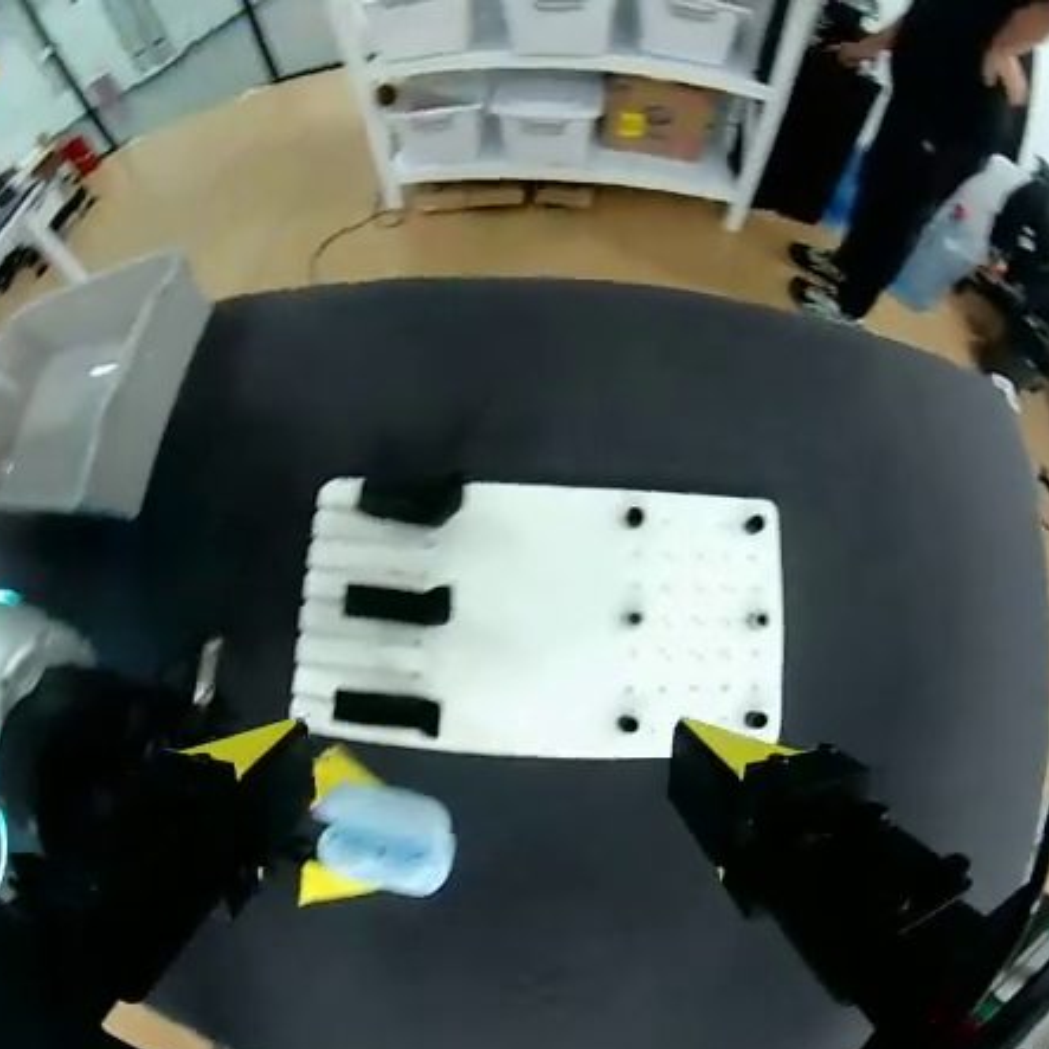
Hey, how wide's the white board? Side to side, the width of the white board is about 0.159 metres.
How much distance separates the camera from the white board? The distance from the camera to the white board is 0.282 metres.
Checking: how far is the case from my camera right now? By my estimate, the case is 0.148 metres from the camera.
